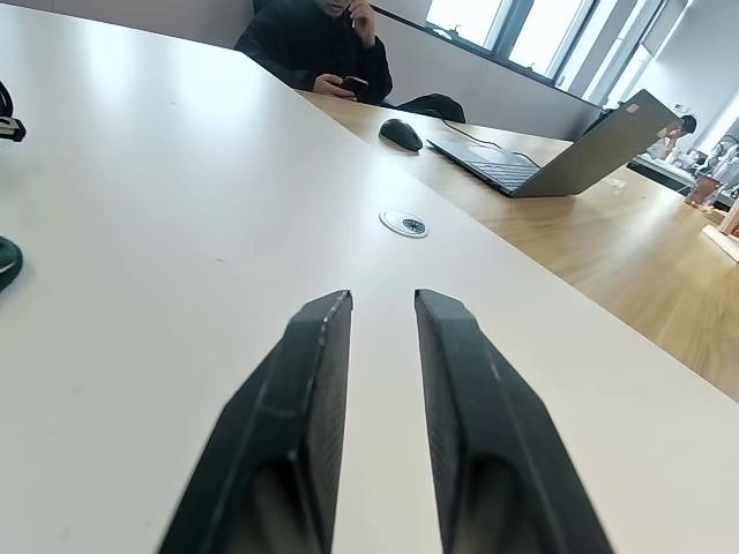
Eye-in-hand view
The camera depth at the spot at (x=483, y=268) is 344 millimeters.
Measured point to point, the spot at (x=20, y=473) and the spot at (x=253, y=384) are 126 millimeters apart.
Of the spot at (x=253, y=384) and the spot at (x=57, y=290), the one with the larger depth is the spot at (x=57, y=290).
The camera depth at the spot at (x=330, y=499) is 68 millimeters.
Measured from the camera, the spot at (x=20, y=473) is 121 millimeters away.
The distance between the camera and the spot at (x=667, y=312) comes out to 403 millimeters.
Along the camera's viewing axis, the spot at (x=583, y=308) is 338 millimeters out.
